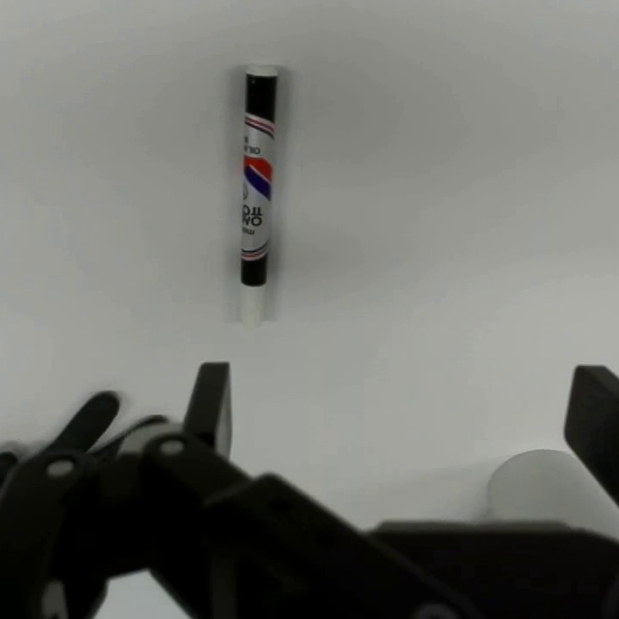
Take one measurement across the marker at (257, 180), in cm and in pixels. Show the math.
Physical size: about 15.3 cm
Opposite edges: (253, 328), (261, 66)
Size in pixels = sqrt((261 - 253)^2 + (328 - 66)^2) = 262 px
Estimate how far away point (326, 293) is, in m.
0.383
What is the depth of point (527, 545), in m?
0.093
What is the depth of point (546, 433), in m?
0.436
